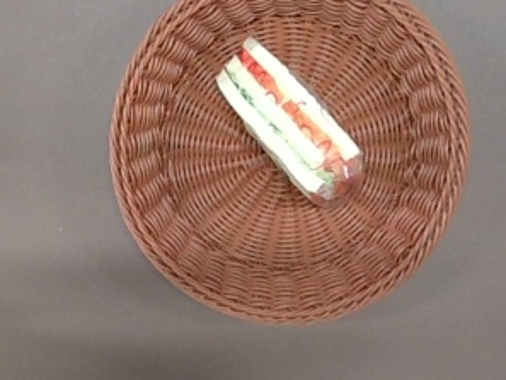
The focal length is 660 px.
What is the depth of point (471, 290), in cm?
62.4
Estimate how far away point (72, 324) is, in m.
0.649
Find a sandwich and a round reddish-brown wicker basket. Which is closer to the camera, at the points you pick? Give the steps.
Sandwich: pixel (287, 120), depth ≈ 49.0 cm
Round reddish-brown wicker basket: pixel (193, 212), depth ≈ 60.1 cm
Depths: 49.0 < 60.1
Answer: sandwich
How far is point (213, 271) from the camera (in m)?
0.597
